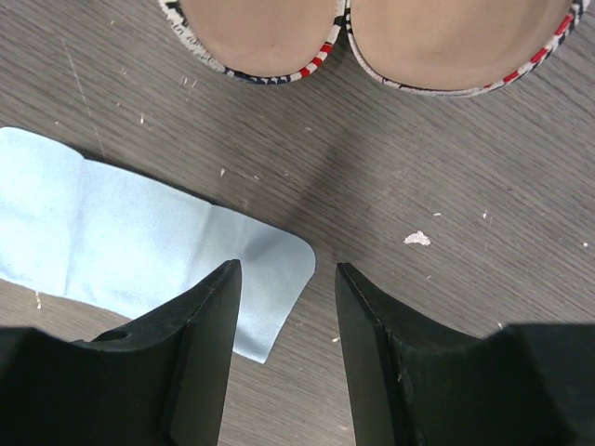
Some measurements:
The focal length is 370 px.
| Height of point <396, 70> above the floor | 2.2cm |
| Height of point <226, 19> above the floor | 3.9cm |
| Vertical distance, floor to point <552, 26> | 4.8cm |
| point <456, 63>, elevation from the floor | 2.7cm |
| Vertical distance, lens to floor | 13.5cm |
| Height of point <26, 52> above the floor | 0.0cm |
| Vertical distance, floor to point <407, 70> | 2.3cm |
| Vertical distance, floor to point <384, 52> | 1.7cm |
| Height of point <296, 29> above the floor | 1.7cm |
